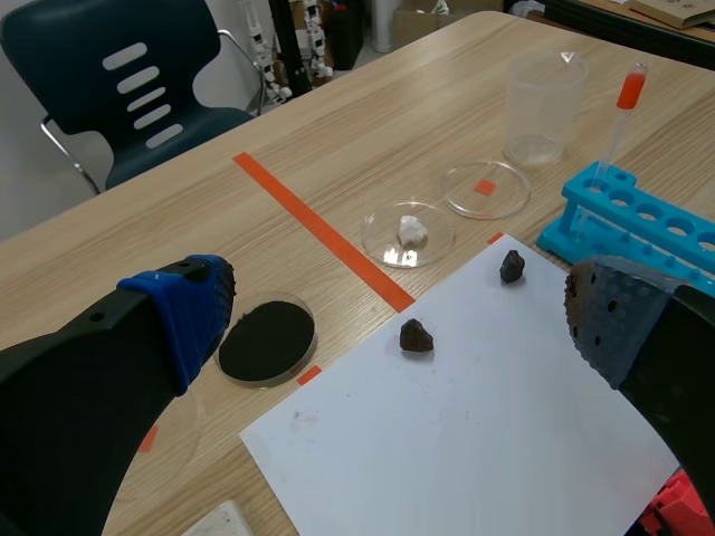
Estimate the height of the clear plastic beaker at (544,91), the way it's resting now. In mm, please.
Roughly 96 mm
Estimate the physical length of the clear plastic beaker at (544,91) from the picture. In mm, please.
Roughly 113 mm
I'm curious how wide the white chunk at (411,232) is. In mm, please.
Roughly 27 mm
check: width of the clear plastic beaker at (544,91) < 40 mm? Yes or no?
No
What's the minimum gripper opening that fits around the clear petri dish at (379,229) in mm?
Roughly 92 mm
